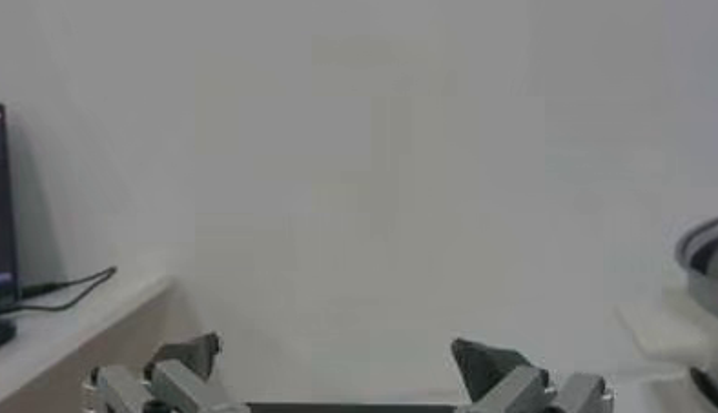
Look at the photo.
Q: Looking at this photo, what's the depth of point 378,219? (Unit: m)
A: 0.726 m.
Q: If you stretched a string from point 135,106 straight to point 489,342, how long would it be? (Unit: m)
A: 0.531 m.
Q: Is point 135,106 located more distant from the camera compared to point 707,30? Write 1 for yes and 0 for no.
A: 1
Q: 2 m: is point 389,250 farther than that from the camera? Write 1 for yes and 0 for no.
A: 0
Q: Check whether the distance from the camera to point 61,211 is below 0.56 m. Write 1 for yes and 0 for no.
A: 0
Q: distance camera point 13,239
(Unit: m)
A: 0.730 m.
